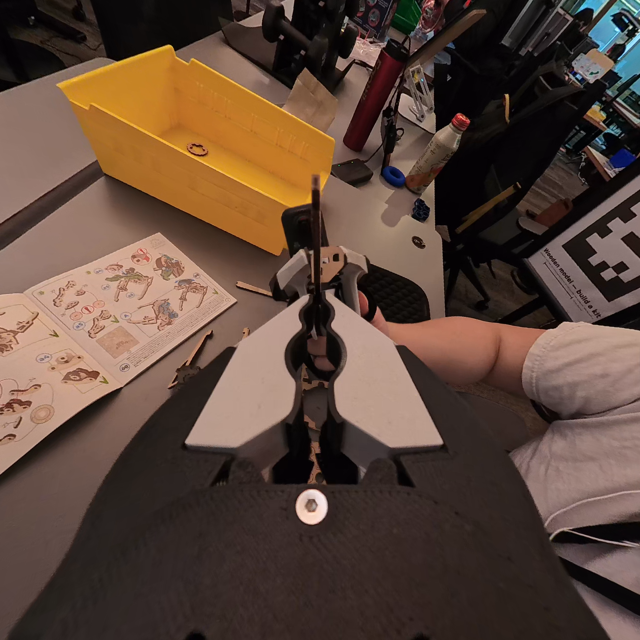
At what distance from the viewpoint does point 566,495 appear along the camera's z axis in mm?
298

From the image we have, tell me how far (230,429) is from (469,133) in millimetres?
1440

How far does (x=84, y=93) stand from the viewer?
0.312 m

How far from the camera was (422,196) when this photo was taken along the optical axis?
757 mm

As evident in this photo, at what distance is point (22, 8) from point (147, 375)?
8.260 ft

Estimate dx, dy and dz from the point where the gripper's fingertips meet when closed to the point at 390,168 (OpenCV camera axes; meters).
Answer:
(0.192, -0.398, 0.578)

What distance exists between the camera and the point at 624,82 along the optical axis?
12.274ft

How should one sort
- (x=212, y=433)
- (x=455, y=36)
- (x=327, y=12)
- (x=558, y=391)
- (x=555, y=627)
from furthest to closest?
(x=455, y=36) → (x=327, y=12) → (x=558, y=391) → (x=212, y=433) → (x=555, y=627)

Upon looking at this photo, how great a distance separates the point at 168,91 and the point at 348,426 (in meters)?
0.590

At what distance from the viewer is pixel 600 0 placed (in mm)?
4130

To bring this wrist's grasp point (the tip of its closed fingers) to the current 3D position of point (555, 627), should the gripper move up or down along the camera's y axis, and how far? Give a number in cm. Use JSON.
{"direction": "down", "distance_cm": 5.8}

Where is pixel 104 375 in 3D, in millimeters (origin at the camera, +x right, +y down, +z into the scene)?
(-208, 54, 259)

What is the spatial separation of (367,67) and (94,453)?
1456 mm

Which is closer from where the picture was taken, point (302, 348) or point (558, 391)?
point (302, 348)

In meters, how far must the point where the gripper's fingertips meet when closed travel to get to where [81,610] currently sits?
0.131

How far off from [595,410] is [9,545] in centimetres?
56.5

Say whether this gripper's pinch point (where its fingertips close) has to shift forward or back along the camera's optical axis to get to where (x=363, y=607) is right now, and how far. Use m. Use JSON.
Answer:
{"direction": "back", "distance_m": 0.113}

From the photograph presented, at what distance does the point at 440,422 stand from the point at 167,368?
0.293 metres

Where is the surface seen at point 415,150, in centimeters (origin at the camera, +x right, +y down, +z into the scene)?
(31.9, -56.2, 89.3)

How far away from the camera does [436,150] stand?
2.157 ft

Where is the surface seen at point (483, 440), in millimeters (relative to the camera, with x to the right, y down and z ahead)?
(40, 29, 65)

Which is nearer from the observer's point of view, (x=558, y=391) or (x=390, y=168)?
(x=558, y=391)

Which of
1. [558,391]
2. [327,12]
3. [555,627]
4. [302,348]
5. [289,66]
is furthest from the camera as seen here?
[289,66]

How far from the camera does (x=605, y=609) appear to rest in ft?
0.785

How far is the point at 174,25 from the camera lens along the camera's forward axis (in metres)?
0.705

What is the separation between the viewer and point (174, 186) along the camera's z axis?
14.00 inches

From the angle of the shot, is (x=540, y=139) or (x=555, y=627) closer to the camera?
(x=555, y=627)
